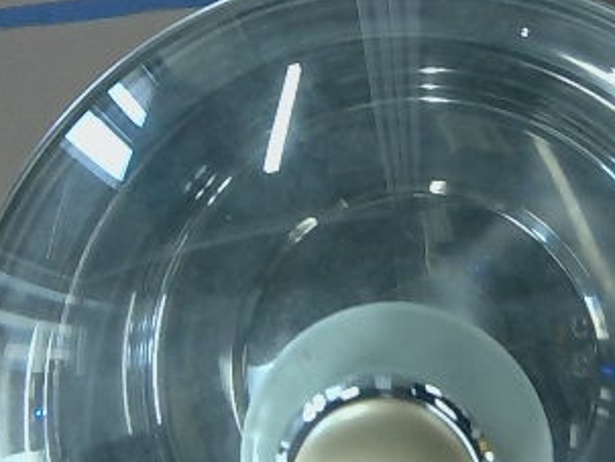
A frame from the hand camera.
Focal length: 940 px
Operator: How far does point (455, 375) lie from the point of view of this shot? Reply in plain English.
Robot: The camera's distance to point (455, 375) comes out to 19.4 centimeters.
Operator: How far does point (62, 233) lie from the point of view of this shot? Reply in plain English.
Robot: The camera's distance to point (62, 233) comes out to 26.8 centimeters.
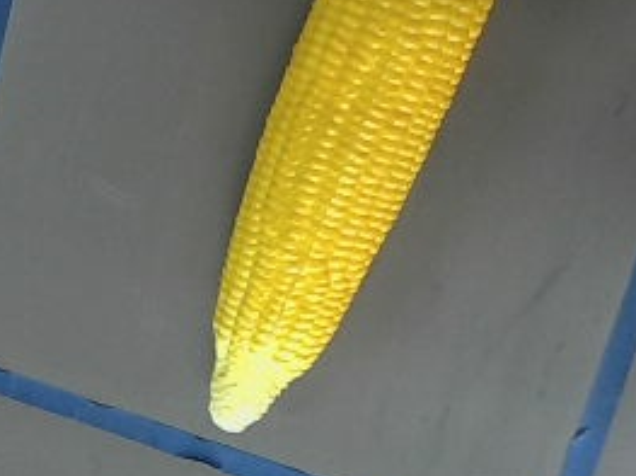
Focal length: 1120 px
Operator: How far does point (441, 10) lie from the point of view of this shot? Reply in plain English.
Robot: The camera's distance to point (441, 10) comes out to 32.0 centimeters.
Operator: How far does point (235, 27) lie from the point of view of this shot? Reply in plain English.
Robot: The camera's distance to point (235, 27) comes out to 37.4 centimeters.
